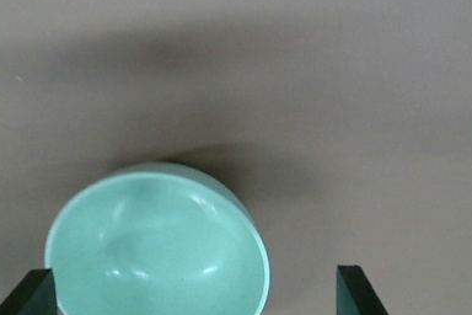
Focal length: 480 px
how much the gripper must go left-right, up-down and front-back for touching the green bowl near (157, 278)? 3.7 cm left, then 8.2 cm down, then 15.9 cm forward
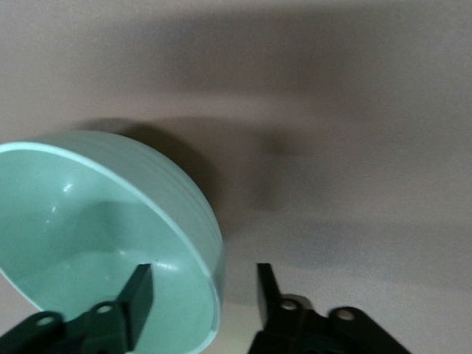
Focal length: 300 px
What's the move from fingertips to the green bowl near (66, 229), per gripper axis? 9.0 cm left, then 1.7 cm up, then 3.2 cm forward
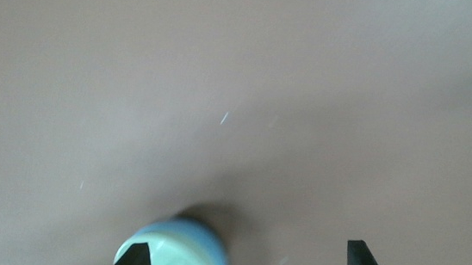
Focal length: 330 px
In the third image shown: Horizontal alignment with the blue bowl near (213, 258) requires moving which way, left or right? left
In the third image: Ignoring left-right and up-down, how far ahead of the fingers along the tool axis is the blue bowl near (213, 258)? 20.4 cm
